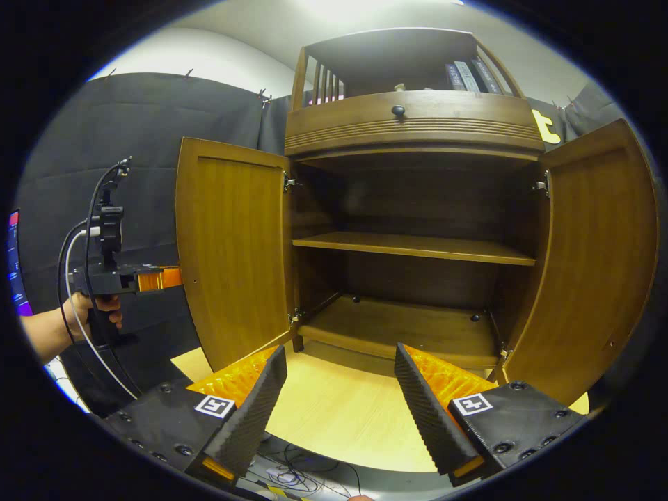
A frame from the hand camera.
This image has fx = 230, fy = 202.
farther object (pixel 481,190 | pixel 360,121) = Pixel 481,190.
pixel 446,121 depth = 31.8 centimeters.
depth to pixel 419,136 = 34.8 centimeters.
